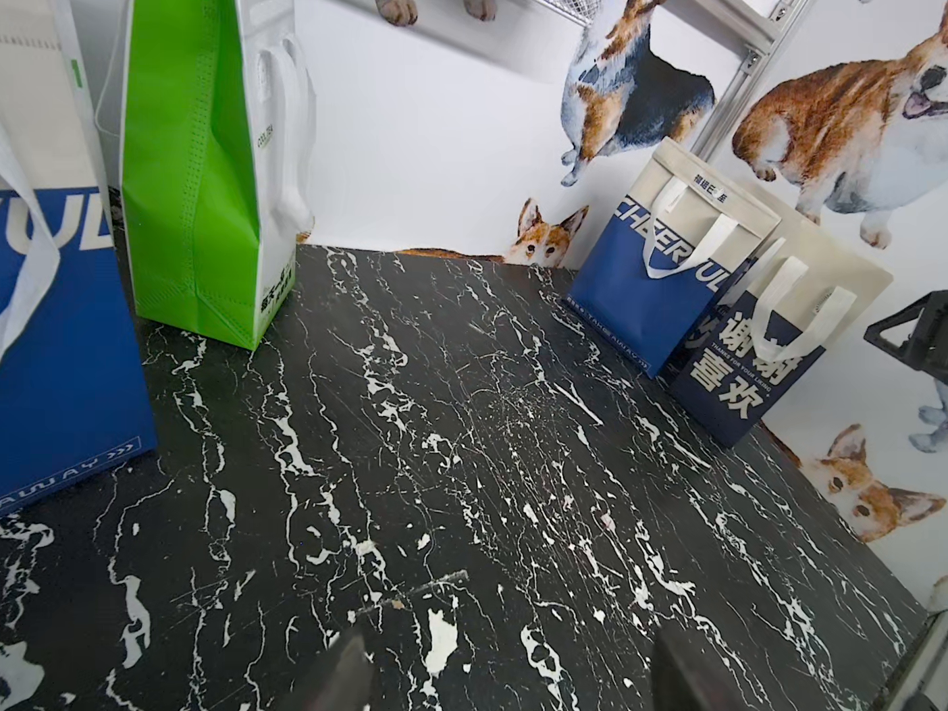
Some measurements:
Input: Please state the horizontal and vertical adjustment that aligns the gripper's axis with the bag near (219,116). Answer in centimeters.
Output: 19.2 centimeters to the left and 10.7 centimeters up
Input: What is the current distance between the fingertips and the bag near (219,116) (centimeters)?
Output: 35.5 centimeters
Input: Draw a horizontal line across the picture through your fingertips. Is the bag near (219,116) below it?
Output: no
